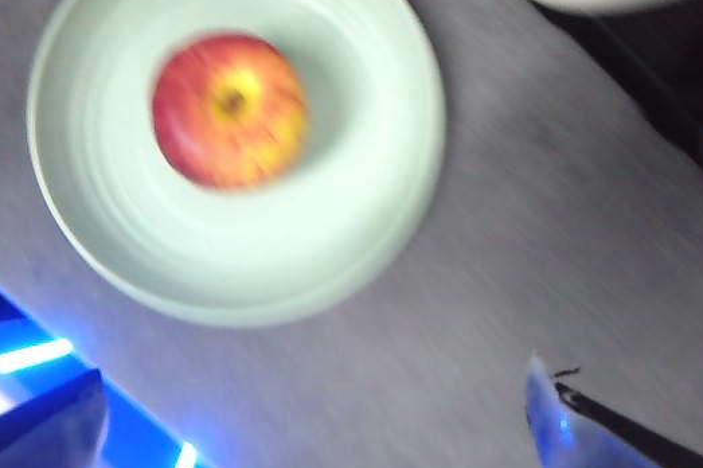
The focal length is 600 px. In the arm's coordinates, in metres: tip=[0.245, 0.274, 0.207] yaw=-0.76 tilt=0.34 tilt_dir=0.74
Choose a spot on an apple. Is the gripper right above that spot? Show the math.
Apple: at (229, 97)
Where the gripper would land: (311, 309)
Offset right in the picture: about -0.036 m
Offset up in the picture: about 0.093 m
Picture right, in the arm's axes = (cos(yaw), sin(yaw)) = (cos(-0.76), sin(-0.76)) = (0.725, -0.689)
Picture up, in the arm's axes = (-sin(yaw), cos(yaw)) = (0.689, 0.725)
Move = offset right * picture right + offset up * picture up = -0.036 * (0.725, -0.689) + 0.093 * (0.689, 0.725) = (0.038, 0.092) m
New position = tip + move = (0.245, 0.274) + (0.038, 0.092) = (0.283, 0.366) m
Distance to move = sqrt(0.038^2 + 0.092^2) = 0.100 m
Lined up (within 0.02 m)? 0.100 >= 0.02, so no
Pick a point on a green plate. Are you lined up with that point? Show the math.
Green plate: at (268, 254)
Where the gripper would land: (311, 309)
Offset right in the picture: about -0.023 m
Offset up in the picture: about 0.027 m
Picture right, in the arm's axes = (cos(yaw), sin(yaw)) = (cos(-0.76), sin(-0.76)) = (0.725, -0.689)
Picture up, in the arm's axes = (-sin(yaw), cos(yaw)) = (0.689, 0.725)
Move = offset right * picture right + offset up * picture up = -0.023 * (0.725, -0.689) + 0.027 * (0.689, 0.725) = (0.002, 0.035) m
New position = tip + move = (0.245, 0.274) + (0.002, 0.035) = (0.247, 0.309) m
Distance to move = sqrt(0.002^2 + 0.035^2) = 0.035 m
Lined up (within 0.02 m)? 0.035 >= 0.02, so no
